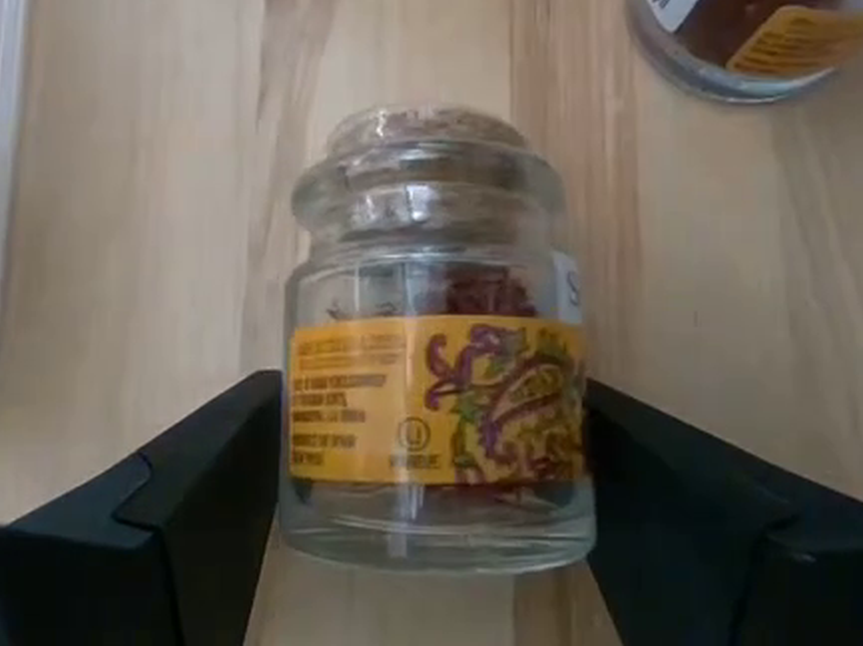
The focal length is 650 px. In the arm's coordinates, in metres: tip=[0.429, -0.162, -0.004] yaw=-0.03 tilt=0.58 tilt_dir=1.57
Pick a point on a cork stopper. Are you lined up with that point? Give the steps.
Cork stopper: pixel (427, 128)
Going straight down, the gripper lands at: (407, 406)
Offset right in the image ≈ 0.001 m
Offset up in the image ≈ 0.034 m
Image right, in the arm's axes = (cos(yaw), sin(yaw)) = (cos(-0.03), sin(-0.03)) = (1.000, -0.030)
Image up, in the arm's axes = (-sin(yaw), cos(yaw)) = (0.030, 1.000)
Move = offset right × image right + offset up × image up = 0.001 × (1.000, -0.030) + 0.034 × (0.030, 1.000) = (0.002, 0.034) m
New position = tip + move = (0.429, -0.162) + (0.002, 0.034) = (0.431, -0.128) m
Distance to move = √(0.002² + 0.034²) = 0.034 m
Lined up (within 0.02 m)? 0.034 ≥ 0.02, so no
